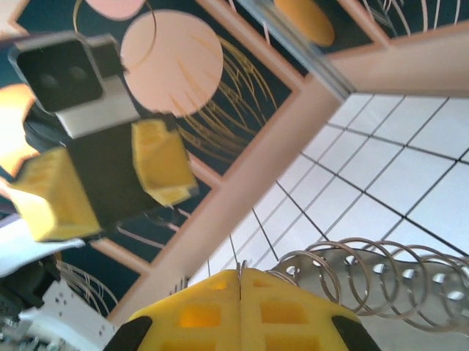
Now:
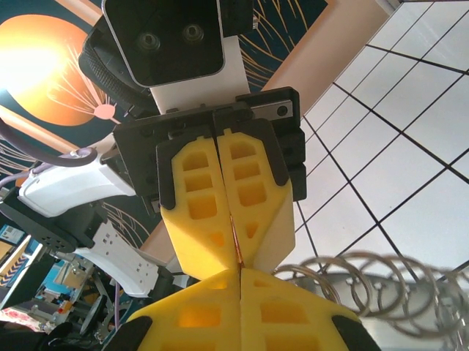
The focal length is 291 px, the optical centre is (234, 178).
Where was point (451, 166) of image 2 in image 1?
[407, 217]
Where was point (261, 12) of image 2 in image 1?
[238, 92]
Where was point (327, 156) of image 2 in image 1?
[302, 215]
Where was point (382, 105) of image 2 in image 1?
[345, 171]
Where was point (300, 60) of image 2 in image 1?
[271, 134]
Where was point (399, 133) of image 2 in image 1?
[361, 193]
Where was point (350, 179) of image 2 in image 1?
[324, 233]
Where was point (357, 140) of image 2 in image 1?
[326, 200]
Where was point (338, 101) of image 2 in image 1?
[306, 168]
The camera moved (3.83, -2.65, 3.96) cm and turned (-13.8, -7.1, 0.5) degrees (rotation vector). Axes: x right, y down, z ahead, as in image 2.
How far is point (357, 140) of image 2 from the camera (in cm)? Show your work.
Match in image 1: (326, 200)
Lens distortion: small
Without the rotation = (326, 200) rotated by (13.8, 7.1, -0.5) degrees = (369, 128)
Parallax in x = 369 − 357 = 12 px
Pixels from centre = 369 − 234 = 135 px
Depth = (focal length × move right − pixels from centre × move ahead) / parallax = (291 × 3.83 − 135 × 3.96) / 12 = (1114.53 − 534.6) / 12 = 579.93 / 12 = 48.3 cm
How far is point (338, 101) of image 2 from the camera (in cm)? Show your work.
Match in image 1: (306, 168)
Lens distortion: small
Without the rotation = (306, 168) rotated by (13.8, 7.1, -0.5) degrees = (349, 93)
Parallax in x = 349 − 338 = 11 px
Pixels from centre = 349 − 234 = 115 px
Depth = (focal length × move right − pixels from centre × move ahead) / parallax = (291 × 3.83 − 115 × 3.96) / 11 = (1114.53 − 455.4) / 11 = 659.13 / 11 = 59.9 cm
